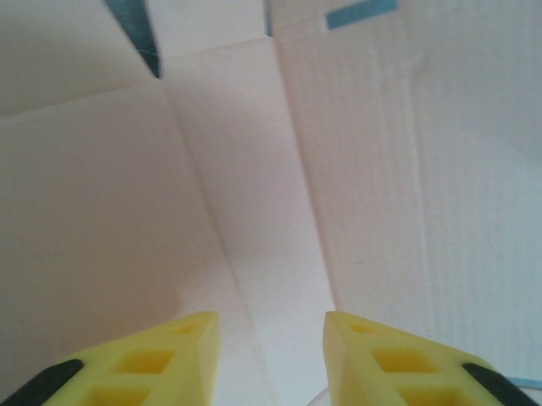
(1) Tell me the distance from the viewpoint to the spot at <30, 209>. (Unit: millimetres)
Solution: 87 mm
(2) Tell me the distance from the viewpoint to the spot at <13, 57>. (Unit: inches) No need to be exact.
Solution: 3 in
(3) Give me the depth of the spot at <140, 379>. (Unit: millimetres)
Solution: 59 mm
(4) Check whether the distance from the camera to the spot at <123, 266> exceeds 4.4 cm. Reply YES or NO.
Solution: YES
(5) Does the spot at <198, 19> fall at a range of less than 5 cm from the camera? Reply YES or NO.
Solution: NO
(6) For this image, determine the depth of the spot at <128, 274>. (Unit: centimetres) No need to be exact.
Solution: 10 cm
